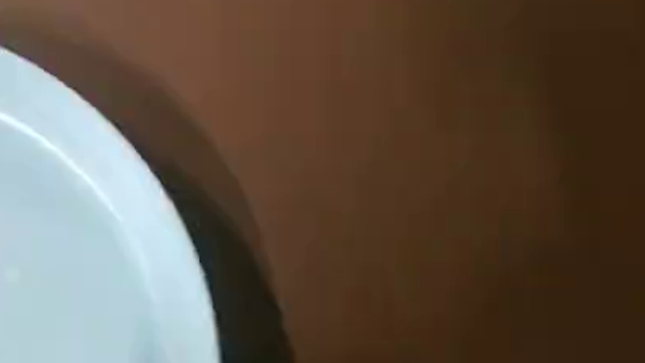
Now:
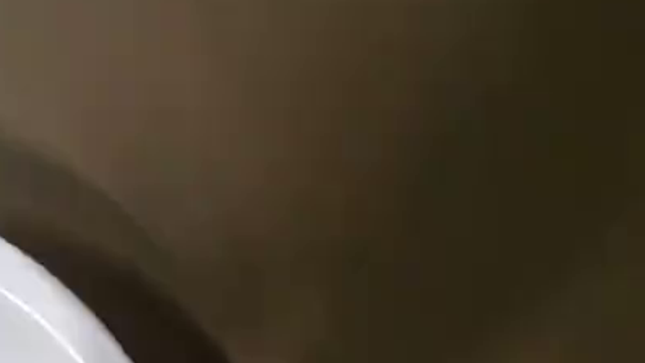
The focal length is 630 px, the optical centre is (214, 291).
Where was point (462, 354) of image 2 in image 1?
out of view
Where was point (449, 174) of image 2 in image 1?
out of view
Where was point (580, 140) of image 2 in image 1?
out of view
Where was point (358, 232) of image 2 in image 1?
out of view
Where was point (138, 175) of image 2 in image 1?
out of view
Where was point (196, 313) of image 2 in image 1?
out of view
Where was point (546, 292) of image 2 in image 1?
out of view
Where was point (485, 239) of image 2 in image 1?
out of view
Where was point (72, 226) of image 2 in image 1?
out of view
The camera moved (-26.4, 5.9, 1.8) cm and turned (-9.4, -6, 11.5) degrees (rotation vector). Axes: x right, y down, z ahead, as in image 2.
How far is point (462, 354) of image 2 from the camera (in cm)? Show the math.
In image 1: out of view, so can't triangulate
Estimated depth ~ 15.8 cm
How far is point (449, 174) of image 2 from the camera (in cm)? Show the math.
In image 1: out of view, so can't triangulate
Estimated depth ~ 15.4 cm
